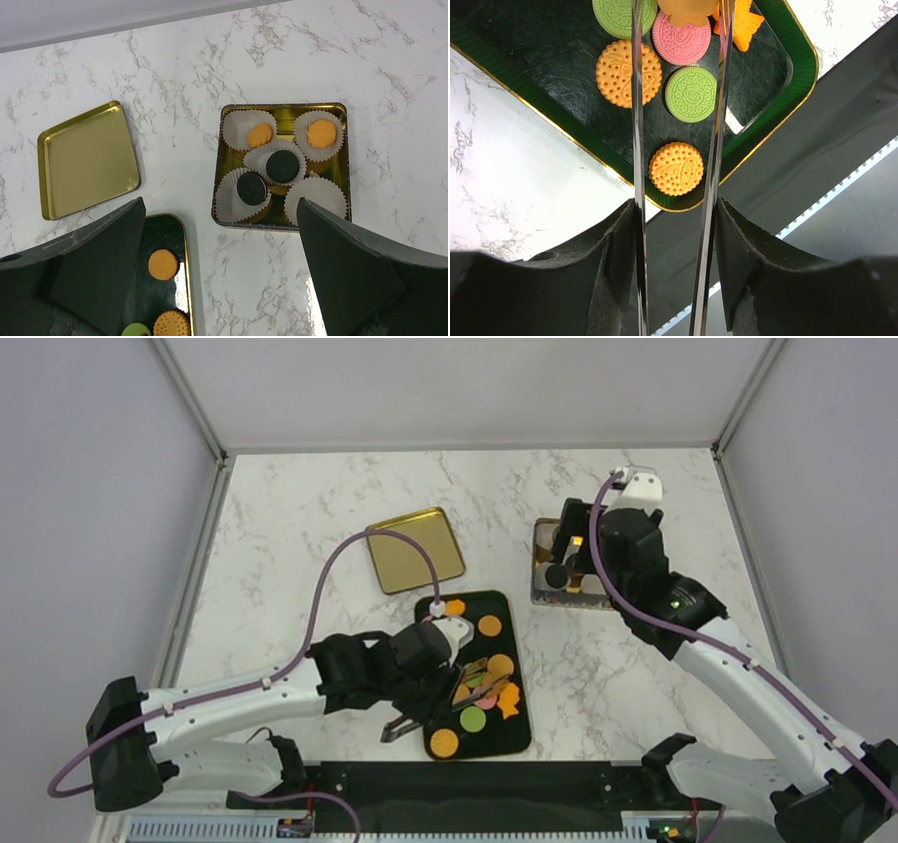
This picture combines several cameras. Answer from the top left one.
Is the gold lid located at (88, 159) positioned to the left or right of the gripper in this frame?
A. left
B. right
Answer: A
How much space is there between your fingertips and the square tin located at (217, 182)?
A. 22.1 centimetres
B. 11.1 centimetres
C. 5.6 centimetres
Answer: A
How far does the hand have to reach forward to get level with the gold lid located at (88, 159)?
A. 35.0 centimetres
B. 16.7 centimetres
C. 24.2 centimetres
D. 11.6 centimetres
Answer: C
